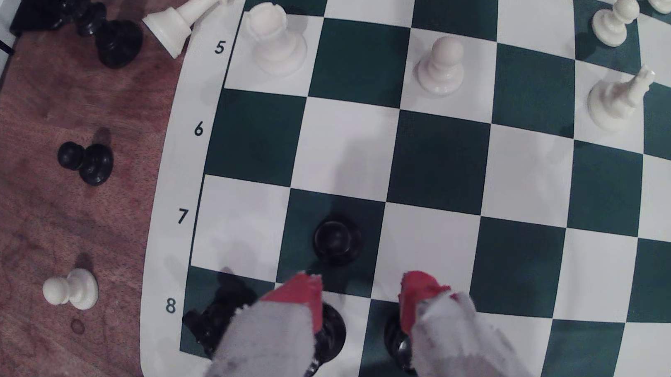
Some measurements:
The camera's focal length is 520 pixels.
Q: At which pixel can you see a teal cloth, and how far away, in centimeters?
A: Not in the image
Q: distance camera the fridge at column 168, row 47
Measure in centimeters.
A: Fridge not visible
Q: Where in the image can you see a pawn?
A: column 336, row 239
